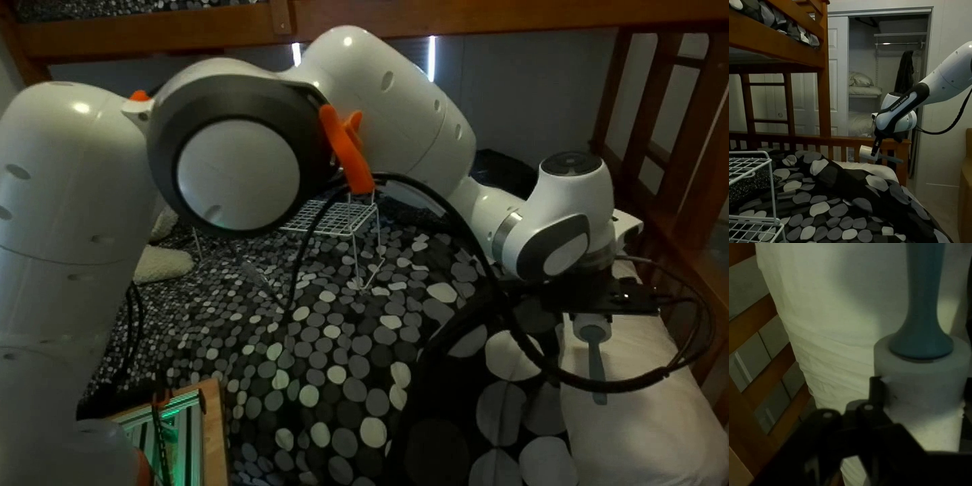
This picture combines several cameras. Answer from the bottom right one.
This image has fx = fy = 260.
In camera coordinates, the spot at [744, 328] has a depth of 41.6 centimeters.
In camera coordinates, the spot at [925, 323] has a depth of 14.7 centimeters.
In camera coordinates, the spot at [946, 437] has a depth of 16.4 centimeters.
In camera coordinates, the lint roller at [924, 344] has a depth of 15.0 centimeters.
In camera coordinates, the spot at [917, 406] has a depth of 15.0 centimeters.
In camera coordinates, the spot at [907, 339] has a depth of 15.4 centimeters.
